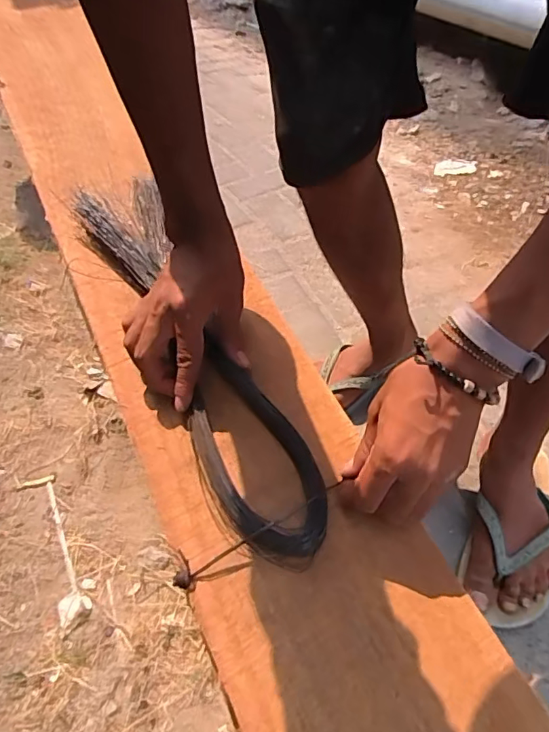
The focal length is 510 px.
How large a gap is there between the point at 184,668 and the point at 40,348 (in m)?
0.626

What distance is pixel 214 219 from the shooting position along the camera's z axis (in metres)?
0.441

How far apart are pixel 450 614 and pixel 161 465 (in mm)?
245

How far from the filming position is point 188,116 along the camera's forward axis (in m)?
0.423

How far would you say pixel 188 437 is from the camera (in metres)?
0.436

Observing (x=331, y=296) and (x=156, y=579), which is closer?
(x=156, y=579)

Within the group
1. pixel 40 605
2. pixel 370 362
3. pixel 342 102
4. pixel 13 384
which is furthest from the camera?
pixel 13 384

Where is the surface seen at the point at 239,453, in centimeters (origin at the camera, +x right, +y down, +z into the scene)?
(-2.9, 7.2, 43.1)

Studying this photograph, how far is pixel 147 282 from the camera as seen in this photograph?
0.507 meters

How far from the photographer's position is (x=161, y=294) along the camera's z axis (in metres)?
0.427

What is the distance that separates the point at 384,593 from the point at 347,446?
4.49 inches

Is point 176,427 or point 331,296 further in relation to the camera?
point 331,296

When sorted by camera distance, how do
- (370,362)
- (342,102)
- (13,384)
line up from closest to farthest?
(342,102), (370,362), (13,384)

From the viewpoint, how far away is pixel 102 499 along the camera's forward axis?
2.470 feet

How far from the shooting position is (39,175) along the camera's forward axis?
623 mm

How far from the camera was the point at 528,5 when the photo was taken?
4.737 ft

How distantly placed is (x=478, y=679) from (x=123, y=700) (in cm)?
41.4

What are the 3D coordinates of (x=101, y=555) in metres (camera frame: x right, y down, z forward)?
(-0.229, 0.249, 0.698)

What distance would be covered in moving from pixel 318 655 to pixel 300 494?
108 millimetres

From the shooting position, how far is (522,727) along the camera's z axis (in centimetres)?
32.3

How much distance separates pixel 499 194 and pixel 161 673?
1212 mm

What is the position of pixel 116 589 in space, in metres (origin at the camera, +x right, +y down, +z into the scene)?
(-0.199, 0.280, 0.667)

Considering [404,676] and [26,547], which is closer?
[404,676]
